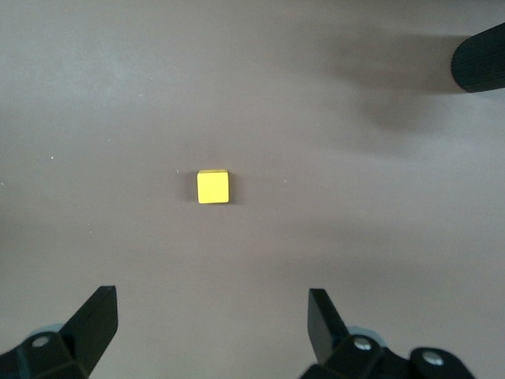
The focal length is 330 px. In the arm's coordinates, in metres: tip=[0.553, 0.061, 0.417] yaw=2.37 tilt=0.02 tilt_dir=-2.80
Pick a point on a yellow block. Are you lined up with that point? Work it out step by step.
Yellow block: pixel (213, 186)
Where the gripper would land: (227, 191)
Gap right in the picture: about -0.021 m
Gap up in the picture: about 0.007 m
Picture right, in the arm's axes = (cos(yaw), sin(yaw)) = (cos(2.37), sin(2.37)) = (-0.717, 0.697)
Picture up, in the arm's axes = (-sin(yaw), cos(yaw)) = (-0.697, -0.717)
Move = gap right * picture right + gap up * picture up = -0.021 * (-0.717, 0.697) + 0.007 * (-0.697, -0.717) = (0.010, -0.020) m
Goal = tip + move = (0.553, 0.061) + (0.010, -0.020) = (0.563, 0.041) m
Distance to move = sqrt(0.010^2 + (-0.020)^2) = 0.022 m
Lined up (within 0.02 m)? 0.022 >= 0.02, so no
